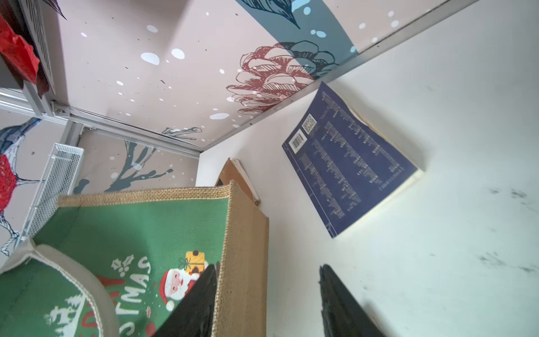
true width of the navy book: 12.5 centimetres
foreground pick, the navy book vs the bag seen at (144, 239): the bag
